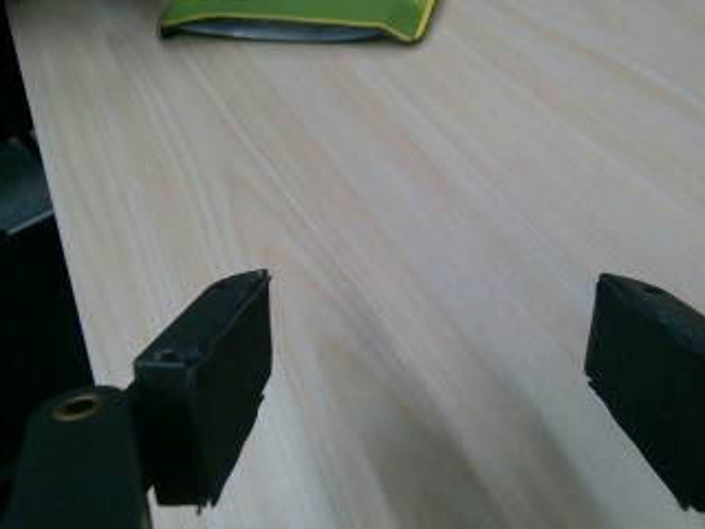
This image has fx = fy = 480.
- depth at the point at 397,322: 15 cm
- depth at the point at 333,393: 14 cm
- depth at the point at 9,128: 110 cm
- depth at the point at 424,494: 12 cm
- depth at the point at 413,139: 19 cm
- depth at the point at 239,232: 18 cm
